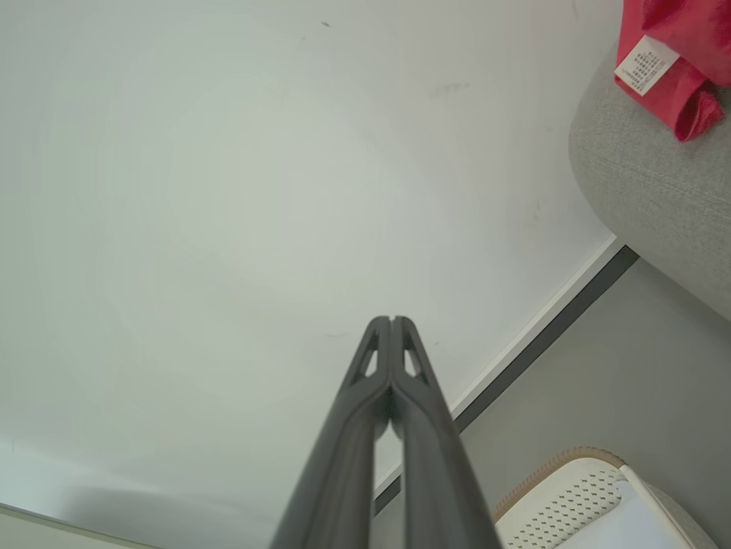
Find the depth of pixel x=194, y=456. 32.9 inches
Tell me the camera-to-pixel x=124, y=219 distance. 22.8 inches
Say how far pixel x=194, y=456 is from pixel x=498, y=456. 25.9 inches
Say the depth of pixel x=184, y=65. 19.1 inches
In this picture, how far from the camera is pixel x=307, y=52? 18.8 inches
